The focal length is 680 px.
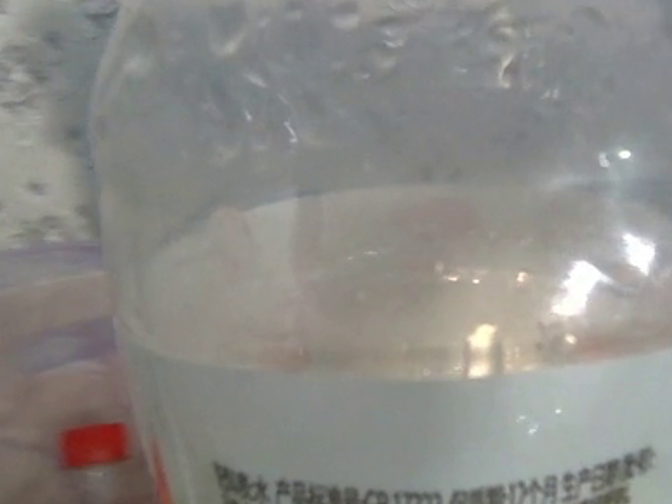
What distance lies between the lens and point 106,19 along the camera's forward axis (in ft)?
1.412

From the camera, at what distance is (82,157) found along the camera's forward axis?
49.2 centimetres

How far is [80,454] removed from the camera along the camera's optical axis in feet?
1.117

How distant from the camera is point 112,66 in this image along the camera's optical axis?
434 mm

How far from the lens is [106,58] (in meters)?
0.442

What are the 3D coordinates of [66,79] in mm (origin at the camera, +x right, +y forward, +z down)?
(-166, 454, -107)

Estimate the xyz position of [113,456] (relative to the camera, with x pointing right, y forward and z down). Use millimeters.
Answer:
(-109, 347, 101)

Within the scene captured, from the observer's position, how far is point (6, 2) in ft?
1.384

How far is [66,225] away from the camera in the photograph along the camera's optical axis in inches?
20.82

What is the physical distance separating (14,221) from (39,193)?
34mm

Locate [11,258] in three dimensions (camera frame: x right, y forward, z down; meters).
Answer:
(-0.143, 0.322, 0.003)

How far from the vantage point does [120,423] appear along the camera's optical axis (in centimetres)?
35.5

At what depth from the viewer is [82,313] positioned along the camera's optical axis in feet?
1.148
